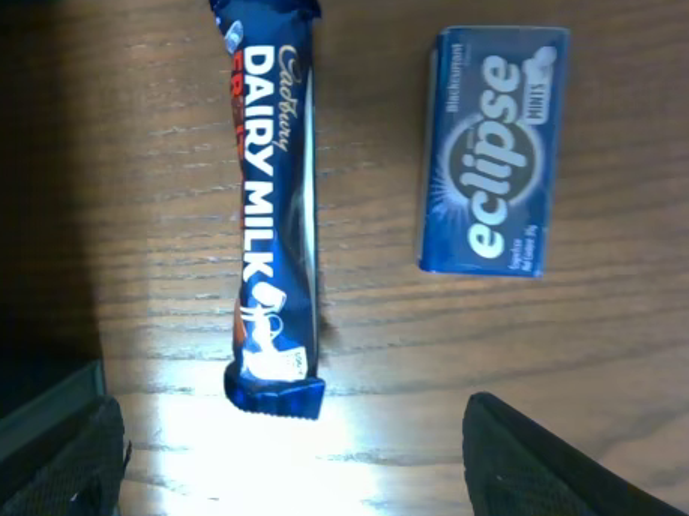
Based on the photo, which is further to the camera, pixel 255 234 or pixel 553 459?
pixel 255 234

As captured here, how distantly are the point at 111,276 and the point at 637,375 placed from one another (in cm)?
20.2

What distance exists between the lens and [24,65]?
172 mm

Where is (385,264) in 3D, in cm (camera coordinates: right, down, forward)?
(1.4, 0.2, 18.4)

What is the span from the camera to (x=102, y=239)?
0.595 ft

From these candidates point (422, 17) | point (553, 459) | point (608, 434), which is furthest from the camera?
point (608, 434)

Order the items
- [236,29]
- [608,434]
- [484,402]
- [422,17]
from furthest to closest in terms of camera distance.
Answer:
[608,434] → [422,17] → [236,29] → [484,402]

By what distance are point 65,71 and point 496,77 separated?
0.505ft

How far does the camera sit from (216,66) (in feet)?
0.570

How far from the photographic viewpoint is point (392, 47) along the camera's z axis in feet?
0.572

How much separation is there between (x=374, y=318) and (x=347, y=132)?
70mm

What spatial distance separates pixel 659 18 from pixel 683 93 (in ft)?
0.087

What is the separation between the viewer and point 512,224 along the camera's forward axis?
0.160 metres

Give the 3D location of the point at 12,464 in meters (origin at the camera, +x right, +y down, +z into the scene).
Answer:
(-0.047, 0.029, 0.064)

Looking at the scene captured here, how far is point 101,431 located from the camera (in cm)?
8.2

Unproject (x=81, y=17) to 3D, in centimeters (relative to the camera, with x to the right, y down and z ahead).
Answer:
(-9.8, -9.1, 17.0)

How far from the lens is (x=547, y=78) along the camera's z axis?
0.154 metres

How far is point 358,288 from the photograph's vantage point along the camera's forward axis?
0.185 m

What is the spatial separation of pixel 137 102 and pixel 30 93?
0.043m

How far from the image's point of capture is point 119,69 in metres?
0.173

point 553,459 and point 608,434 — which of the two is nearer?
point 553,459

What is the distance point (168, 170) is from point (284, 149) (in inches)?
2.16
